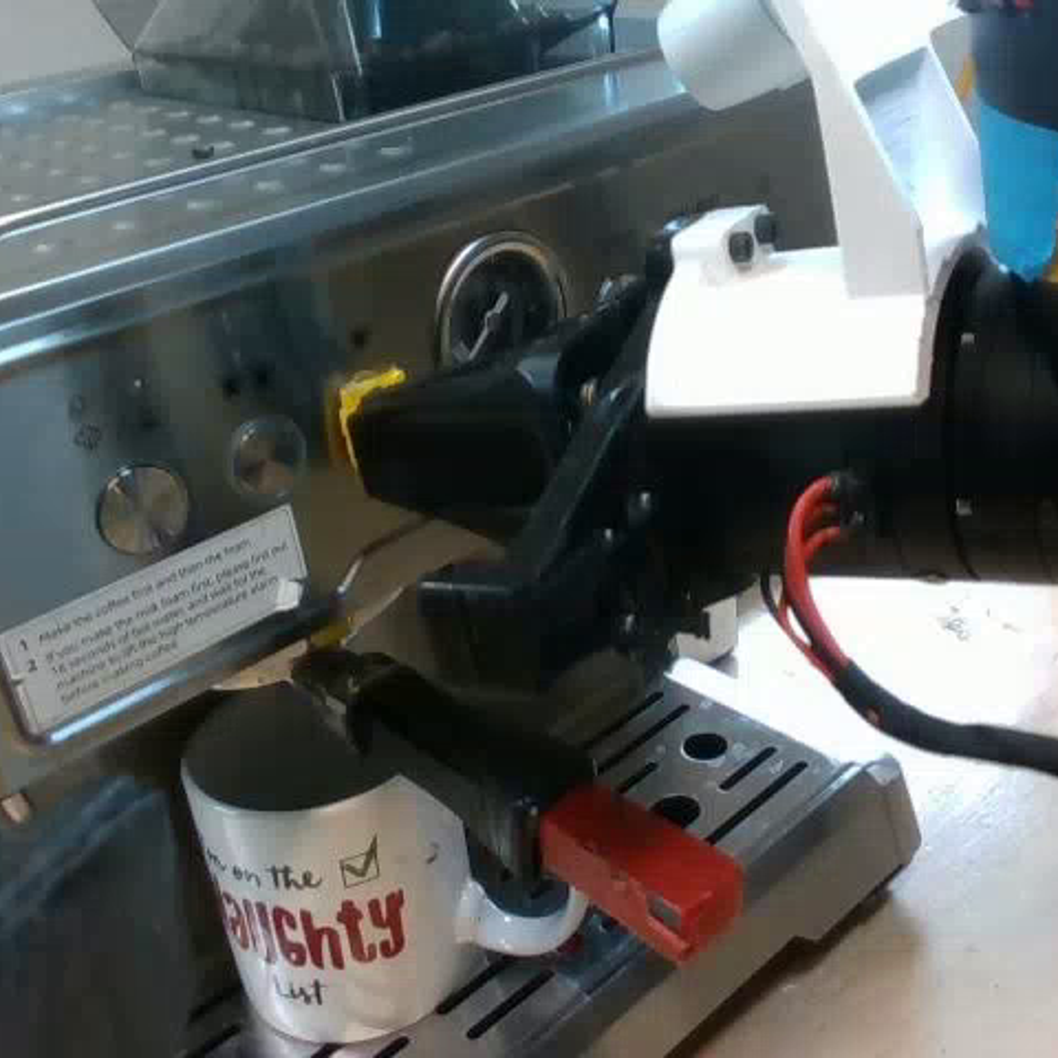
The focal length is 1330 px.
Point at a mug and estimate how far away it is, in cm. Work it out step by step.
Pixel: (355, 909)
Endpoints: (184, 785), (458, 983)
Size in the image = sqrt((458 - 184)**2 + (983 - 785)**2) = 338 px
Physical size ~ 11.1 cm
Depth = focal length * physical size / size in the image = 1330 * 11.1 / 338 = 43.7 cm
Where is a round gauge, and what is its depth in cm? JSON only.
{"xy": [501, 287], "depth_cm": 33.8}
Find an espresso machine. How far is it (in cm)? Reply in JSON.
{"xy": [159, 263], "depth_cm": 27.3}
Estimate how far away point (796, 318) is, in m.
0.24
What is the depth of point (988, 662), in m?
0.68
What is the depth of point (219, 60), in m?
0.40
